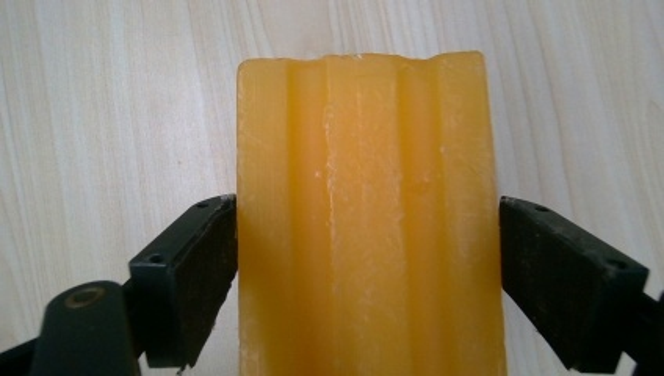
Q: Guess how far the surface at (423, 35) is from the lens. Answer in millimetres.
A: 179 mm
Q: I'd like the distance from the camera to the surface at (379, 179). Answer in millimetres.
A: 92 mm
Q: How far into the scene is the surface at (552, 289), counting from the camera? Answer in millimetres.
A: 73 mm
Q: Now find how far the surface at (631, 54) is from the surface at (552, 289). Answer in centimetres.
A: 17.7 cm
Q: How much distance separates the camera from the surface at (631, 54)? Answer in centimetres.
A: 17.7 cm
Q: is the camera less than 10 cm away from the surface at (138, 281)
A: yes
